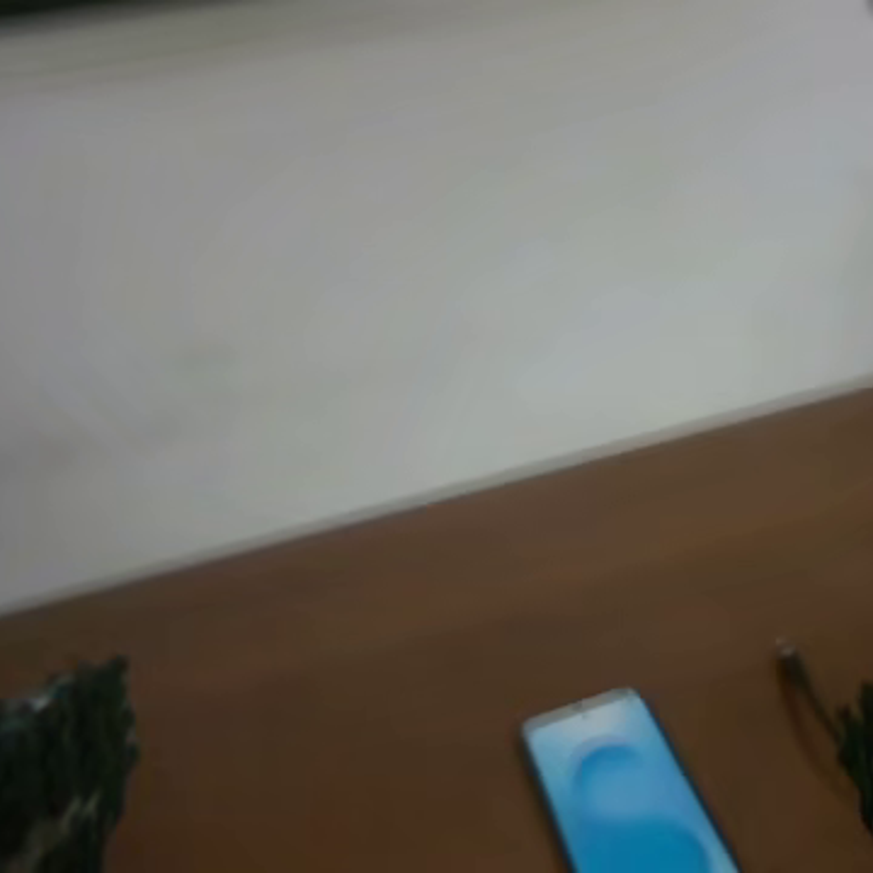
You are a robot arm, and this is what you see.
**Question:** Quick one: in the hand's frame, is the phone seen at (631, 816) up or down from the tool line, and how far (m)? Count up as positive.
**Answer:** -0.281

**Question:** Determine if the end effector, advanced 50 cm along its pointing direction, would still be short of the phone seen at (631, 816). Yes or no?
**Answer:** no

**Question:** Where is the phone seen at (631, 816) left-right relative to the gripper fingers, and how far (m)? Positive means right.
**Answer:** +0.065

